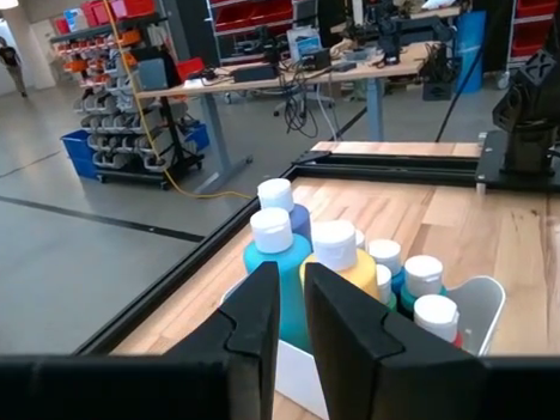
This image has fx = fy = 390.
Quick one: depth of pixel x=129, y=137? About 3.02 meters.
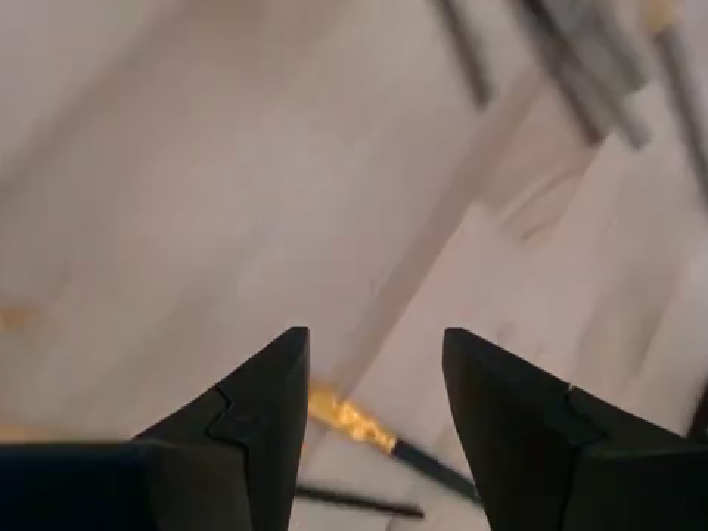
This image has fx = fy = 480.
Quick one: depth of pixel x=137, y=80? About 0.16 meters.
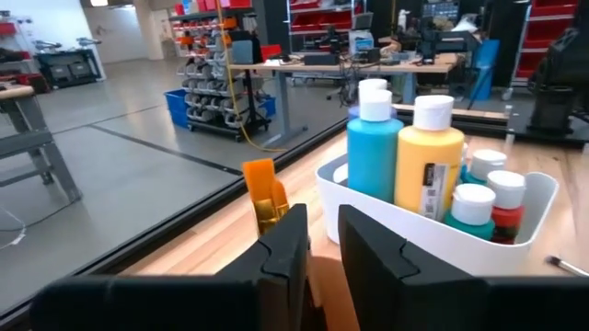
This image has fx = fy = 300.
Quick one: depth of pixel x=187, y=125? About 3.62 meters.
